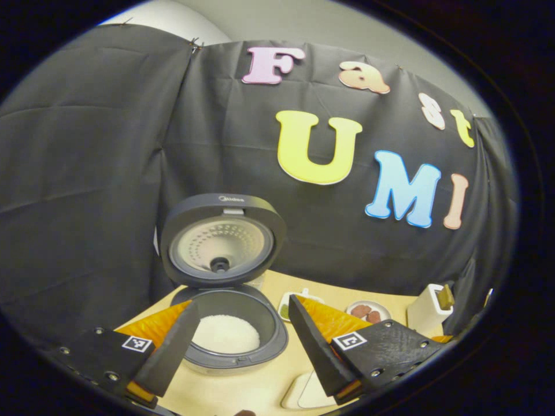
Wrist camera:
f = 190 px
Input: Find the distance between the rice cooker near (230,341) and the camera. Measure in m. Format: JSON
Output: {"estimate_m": 0.327}
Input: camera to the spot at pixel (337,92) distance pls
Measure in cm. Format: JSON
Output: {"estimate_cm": 61.3}
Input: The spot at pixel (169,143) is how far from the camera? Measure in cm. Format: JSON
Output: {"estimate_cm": 72.7}
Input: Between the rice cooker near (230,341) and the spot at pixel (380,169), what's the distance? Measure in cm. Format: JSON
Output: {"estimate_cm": 81.9}
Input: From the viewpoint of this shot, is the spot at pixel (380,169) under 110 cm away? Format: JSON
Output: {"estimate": true}
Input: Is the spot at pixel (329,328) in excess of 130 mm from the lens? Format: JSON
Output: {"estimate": false}
